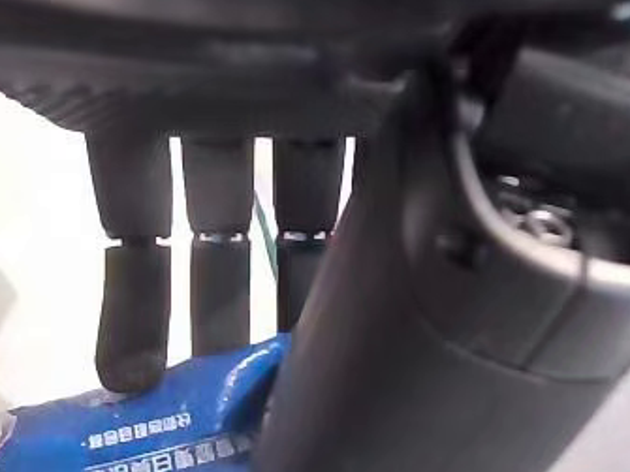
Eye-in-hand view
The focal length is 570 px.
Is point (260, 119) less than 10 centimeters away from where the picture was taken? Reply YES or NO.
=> YES.
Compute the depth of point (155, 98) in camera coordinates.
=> From where the picture was taken, point (155, 98) is about 7.4 centimeters away.
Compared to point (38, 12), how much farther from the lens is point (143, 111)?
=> Taking point (38, 12) as the reference, point (143, 111) is farther away by 3.0 centimeters.
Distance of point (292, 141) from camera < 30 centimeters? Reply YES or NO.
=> YES.
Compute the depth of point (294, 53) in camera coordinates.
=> From the viewpoint of this photo, point (294, 53) is 5.5 centimeters away.
